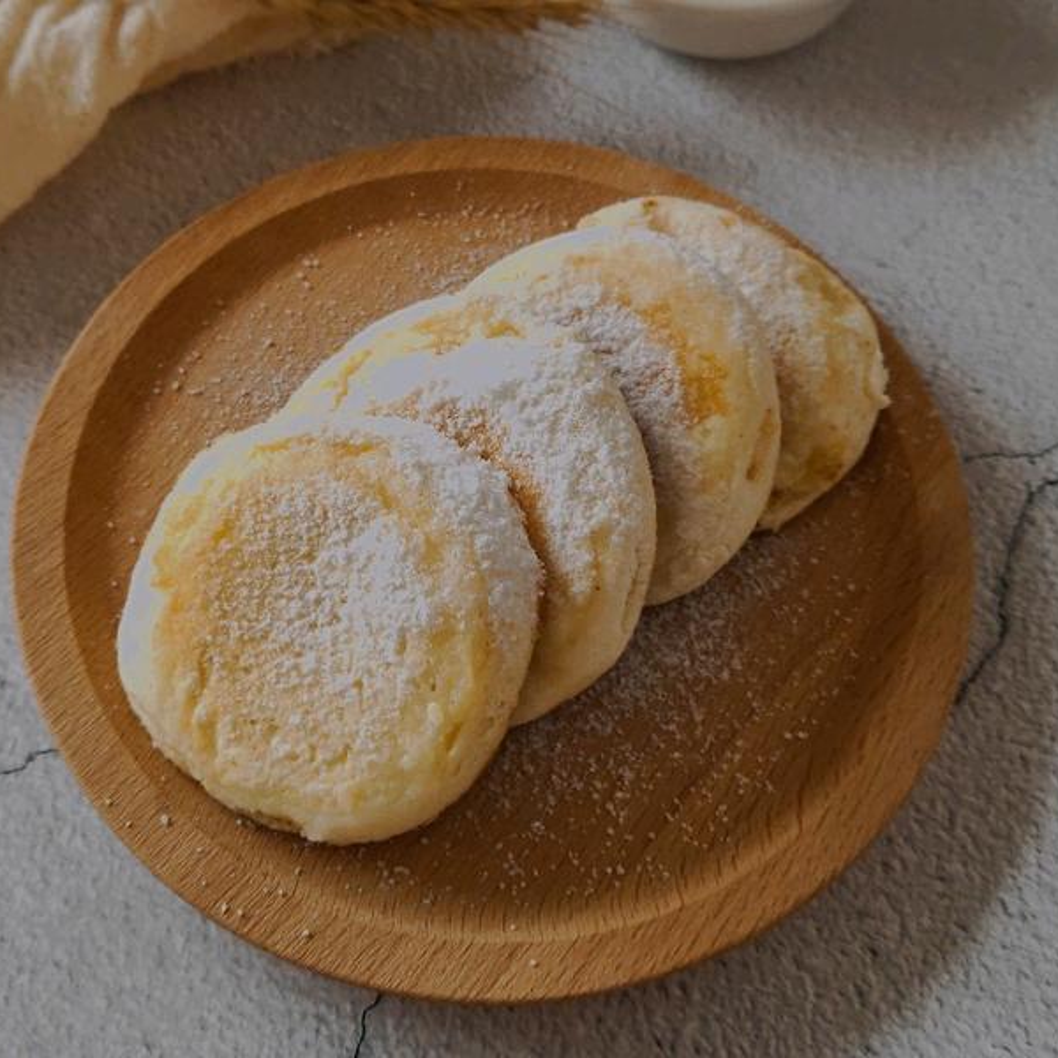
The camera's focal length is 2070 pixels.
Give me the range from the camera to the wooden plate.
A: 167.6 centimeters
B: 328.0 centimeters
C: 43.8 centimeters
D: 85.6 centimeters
C: 43.8 centimeters
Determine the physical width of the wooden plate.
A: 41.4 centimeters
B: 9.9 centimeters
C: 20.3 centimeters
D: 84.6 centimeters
C: 20.3 centimeters
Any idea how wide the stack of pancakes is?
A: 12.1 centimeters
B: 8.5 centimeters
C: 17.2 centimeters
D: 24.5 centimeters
B: 8.5 centimeters
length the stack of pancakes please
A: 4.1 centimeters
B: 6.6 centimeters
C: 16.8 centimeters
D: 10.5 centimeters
C: 16.8 centimeters
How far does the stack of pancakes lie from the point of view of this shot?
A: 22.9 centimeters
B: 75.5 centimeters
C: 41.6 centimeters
C: 41.6 centimeters
